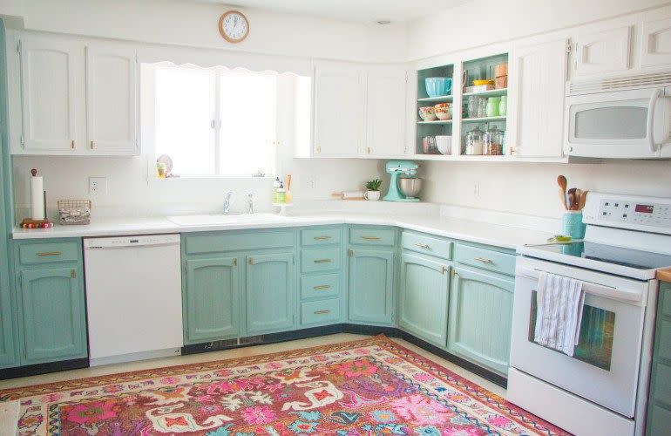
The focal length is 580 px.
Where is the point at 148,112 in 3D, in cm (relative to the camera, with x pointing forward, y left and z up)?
(429, 138, 78)

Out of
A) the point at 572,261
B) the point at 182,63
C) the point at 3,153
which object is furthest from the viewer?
the point at 182,63

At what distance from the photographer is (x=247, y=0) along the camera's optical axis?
404 centimetres

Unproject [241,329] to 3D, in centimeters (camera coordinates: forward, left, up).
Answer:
(409, 66, -78)

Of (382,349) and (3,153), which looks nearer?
(3,153)

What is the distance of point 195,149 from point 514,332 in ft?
8.91

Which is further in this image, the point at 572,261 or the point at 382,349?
the point at 382,349

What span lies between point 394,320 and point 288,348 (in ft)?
2.73

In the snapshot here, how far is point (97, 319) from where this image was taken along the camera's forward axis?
12.0ft

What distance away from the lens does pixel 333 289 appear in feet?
14.4

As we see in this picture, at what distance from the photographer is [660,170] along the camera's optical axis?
3.17m

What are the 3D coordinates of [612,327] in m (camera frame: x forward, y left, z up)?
(2.69, -1.28, -0.51)

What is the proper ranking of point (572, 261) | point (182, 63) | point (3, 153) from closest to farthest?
point (572, 261), point (3, 153), point (182, 63)

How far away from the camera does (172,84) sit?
4.39 meters

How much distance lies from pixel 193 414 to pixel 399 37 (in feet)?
10.5

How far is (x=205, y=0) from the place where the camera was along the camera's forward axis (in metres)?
4.04

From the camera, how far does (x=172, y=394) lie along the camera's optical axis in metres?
3.32

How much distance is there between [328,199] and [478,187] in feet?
4.15

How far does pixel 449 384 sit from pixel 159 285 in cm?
195

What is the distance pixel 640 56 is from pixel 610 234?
3.09 ft

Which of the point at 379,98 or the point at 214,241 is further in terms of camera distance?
the point at 379,98

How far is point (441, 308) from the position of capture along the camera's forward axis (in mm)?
3891

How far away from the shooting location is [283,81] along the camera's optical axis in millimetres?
4758
